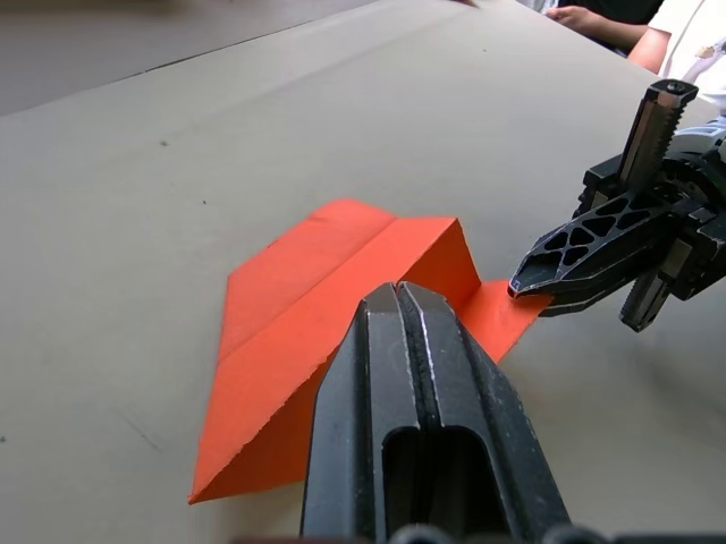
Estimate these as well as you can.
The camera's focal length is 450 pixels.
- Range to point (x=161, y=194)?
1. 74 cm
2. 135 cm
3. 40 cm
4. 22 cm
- 4.
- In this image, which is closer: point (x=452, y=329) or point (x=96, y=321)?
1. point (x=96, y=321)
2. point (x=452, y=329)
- 2.
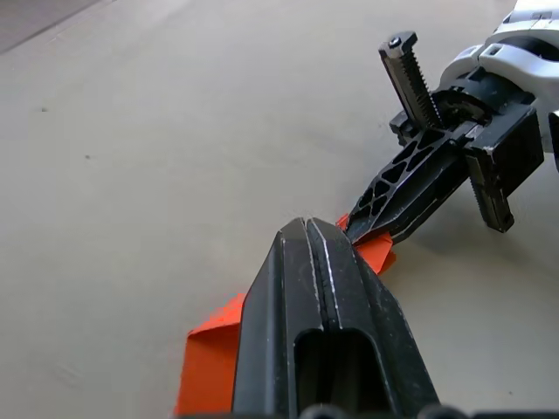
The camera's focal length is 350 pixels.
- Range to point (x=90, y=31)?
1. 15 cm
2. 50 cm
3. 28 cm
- 3.
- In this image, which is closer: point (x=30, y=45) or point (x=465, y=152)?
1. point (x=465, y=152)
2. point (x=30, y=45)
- 1.
